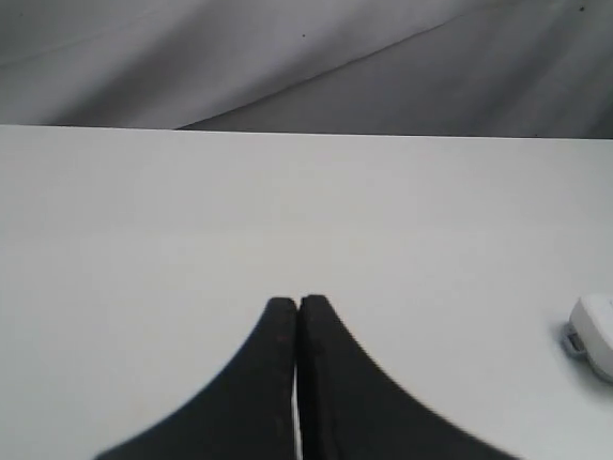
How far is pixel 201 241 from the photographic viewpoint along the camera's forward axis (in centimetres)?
46.5

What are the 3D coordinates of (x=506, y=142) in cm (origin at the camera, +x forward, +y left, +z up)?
(69.0, -25.9, 11.3)

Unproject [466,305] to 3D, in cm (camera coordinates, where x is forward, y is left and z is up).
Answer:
(41.8, -12.5, -5.9)

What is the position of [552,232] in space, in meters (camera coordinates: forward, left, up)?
(0.515, -0.236, -0.002)

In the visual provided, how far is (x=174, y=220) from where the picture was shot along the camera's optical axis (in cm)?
48.7

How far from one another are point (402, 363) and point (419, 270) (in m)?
0.11

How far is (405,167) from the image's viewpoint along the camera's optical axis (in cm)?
61.2

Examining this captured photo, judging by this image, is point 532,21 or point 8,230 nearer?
point 8,230

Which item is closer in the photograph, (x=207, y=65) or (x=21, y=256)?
(x=21, y=256)

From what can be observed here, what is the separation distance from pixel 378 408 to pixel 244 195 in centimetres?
47.3

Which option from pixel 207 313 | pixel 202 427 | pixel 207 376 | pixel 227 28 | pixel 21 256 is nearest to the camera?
pixel 202 427

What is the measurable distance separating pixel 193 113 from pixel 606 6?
0.75m

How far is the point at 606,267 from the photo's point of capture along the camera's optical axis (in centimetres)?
47.1

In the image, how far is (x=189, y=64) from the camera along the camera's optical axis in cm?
80.3

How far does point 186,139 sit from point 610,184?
1.619 feet

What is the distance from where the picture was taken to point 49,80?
0.76m

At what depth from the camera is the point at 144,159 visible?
58.6cm

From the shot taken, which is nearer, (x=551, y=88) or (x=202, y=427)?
(x=202, y=427)

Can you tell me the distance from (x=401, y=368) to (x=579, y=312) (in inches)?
5.34

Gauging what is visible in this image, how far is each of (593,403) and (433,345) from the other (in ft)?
0.34

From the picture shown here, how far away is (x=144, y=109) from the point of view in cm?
82.6

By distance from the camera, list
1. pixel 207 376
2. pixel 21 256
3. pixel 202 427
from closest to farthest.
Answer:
1. pixel 202 427
2. pixel 207 376
3. pixel 21 256

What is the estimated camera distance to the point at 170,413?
317 mm
